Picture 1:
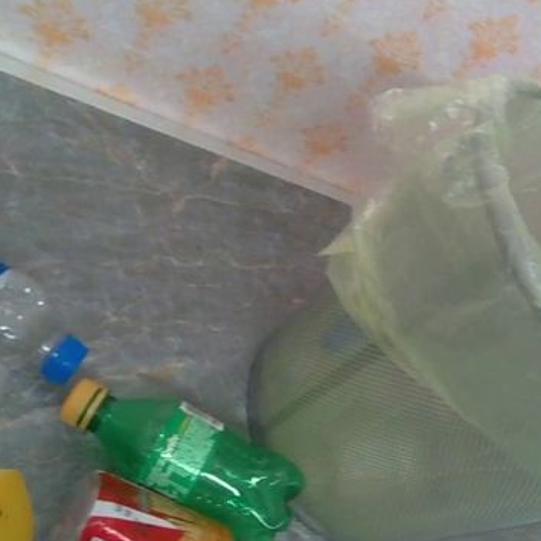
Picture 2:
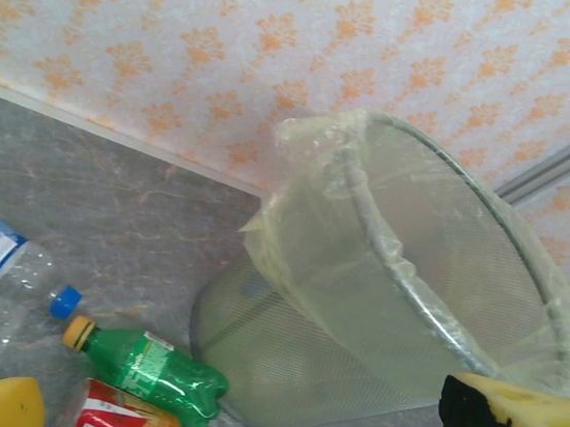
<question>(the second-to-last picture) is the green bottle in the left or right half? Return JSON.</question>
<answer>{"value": "left"}</answer>
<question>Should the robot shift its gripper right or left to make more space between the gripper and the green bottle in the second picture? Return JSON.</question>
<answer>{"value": "right"}</answer>
